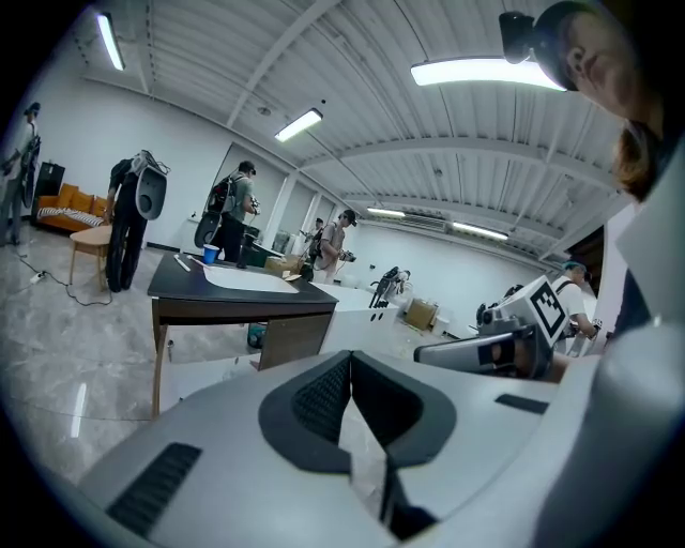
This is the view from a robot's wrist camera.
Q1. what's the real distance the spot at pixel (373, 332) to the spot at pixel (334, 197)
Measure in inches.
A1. ~169.3 in

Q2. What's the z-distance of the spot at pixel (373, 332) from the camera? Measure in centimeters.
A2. Approximately 195.4 cm.

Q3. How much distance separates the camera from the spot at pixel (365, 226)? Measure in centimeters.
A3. About 556.5 cm.

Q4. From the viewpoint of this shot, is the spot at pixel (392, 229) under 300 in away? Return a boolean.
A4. True

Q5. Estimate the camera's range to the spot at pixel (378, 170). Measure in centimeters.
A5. Around 298.2 cm.

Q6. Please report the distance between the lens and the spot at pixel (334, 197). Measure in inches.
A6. It's about 190.0 in away.

